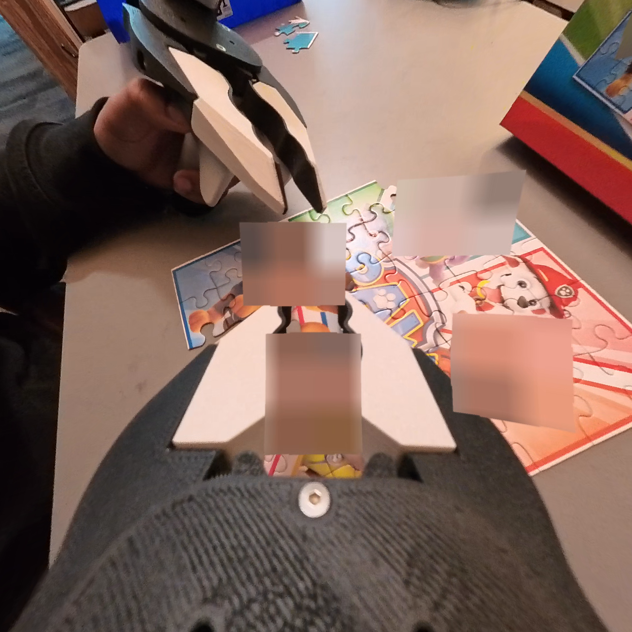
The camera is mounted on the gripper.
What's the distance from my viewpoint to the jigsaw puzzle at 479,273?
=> Roughly 18.7 cm
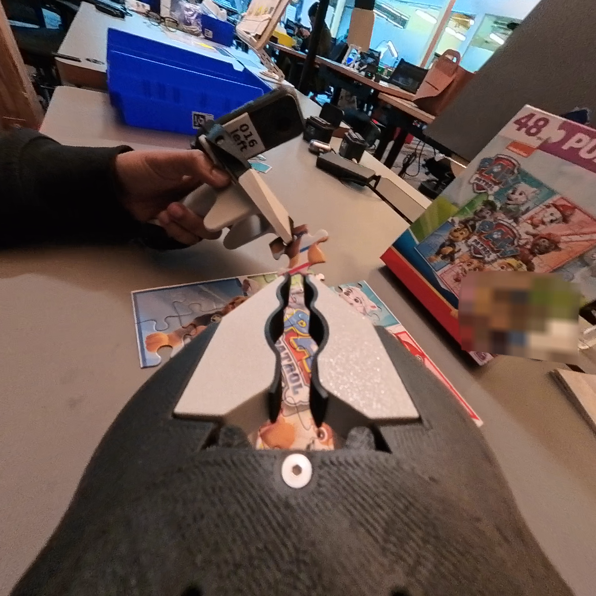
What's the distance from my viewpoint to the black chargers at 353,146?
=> Roughly 64.7 cm
